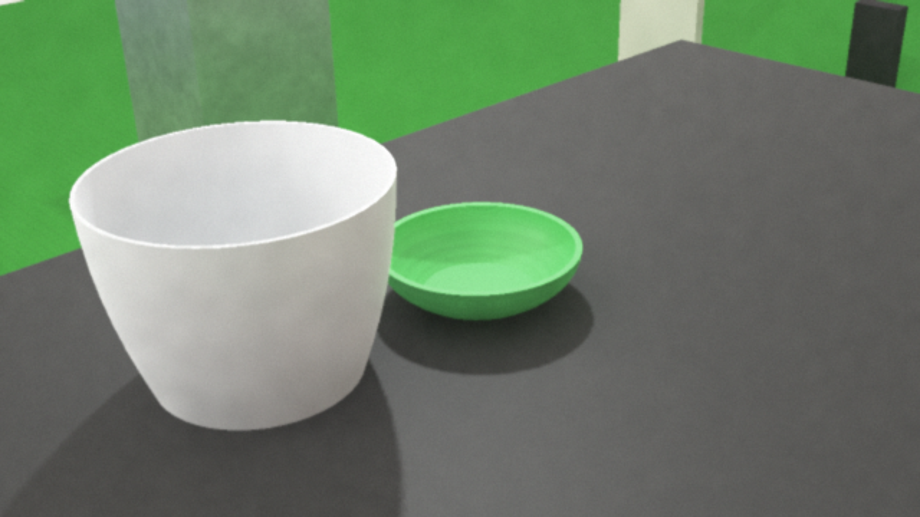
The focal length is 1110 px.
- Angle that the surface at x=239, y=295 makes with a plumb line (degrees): 6
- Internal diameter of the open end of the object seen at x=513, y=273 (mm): 134
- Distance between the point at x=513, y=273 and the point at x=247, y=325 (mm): 262
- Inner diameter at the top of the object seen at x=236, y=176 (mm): 181
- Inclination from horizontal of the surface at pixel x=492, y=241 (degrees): 41
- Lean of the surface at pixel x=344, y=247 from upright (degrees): 3
